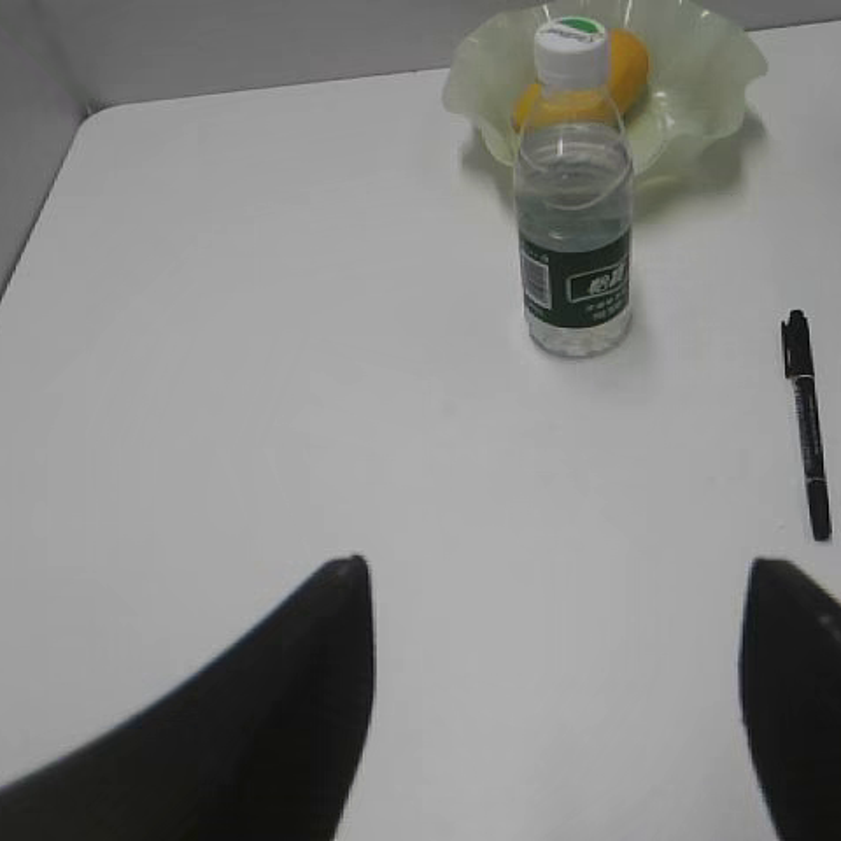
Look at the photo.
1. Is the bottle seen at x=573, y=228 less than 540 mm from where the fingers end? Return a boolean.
true
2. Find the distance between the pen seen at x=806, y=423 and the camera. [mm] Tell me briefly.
Maybe 428 mm.
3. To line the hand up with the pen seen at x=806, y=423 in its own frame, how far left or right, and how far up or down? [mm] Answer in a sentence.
Move the gripper 130 mm right and 94 mm down.
